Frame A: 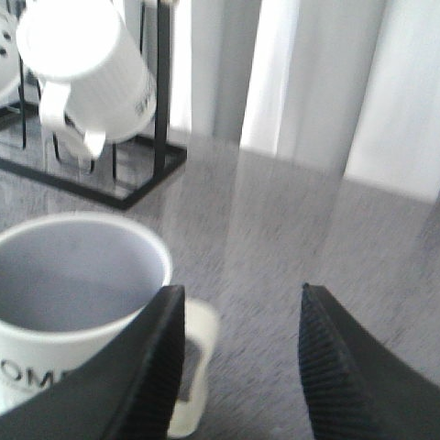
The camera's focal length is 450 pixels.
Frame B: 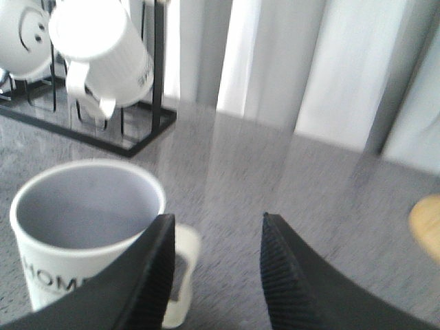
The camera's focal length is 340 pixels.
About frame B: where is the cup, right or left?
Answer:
left
